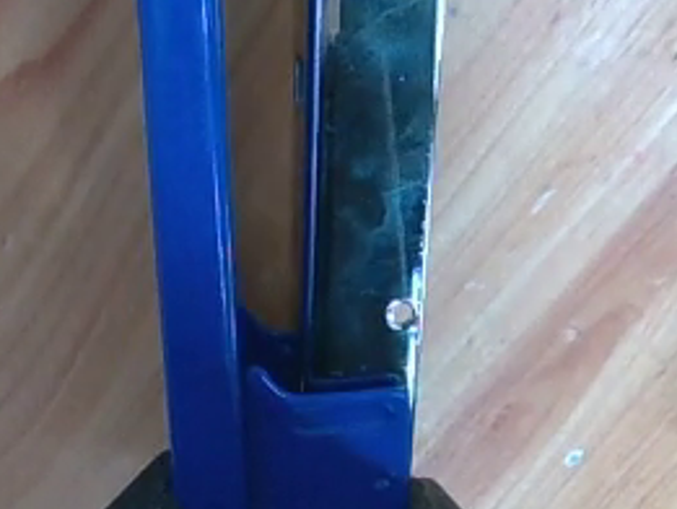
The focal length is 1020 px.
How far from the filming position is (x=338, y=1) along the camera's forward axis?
0.371ft

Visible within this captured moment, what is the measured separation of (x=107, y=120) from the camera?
13.4 centimetres

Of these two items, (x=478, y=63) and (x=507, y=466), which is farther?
(x=507, y=466)

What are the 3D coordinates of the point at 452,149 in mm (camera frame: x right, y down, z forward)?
(16, -14, 145)

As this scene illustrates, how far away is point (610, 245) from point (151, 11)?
3.23 inches

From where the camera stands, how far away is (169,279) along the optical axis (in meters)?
0.111

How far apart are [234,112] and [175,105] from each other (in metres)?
0.030

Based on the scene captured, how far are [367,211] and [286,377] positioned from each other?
0.023m

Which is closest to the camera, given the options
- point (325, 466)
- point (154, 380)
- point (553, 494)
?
point (325, 466)

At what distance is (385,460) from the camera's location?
0.415 feet

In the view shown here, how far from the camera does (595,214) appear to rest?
15.3 cm

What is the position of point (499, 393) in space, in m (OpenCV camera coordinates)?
(0.025, 0.022, 0.159)

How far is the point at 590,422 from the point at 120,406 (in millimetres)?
75

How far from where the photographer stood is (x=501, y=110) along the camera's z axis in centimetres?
14.5

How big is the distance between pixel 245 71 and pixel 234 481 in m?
0.053

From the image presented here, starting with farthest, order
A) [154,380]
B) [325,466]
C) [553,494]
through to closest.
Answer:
[553,494]
[154,380]
[325,466]

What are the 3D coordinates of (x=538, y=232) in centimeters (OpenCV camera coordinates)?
(2.9, -0.3, 15.2)

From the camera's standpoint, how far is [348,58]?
11.5cm

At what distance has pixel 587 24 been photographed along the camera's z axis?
0.144 meters

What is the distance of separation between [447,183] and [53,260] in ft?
0.184

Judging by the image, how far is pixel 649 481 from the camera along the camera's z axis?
0.171 metres

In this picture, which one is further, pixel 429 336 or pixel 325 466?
pixel 429 336

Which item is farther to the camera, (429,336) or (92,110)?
(429,336)
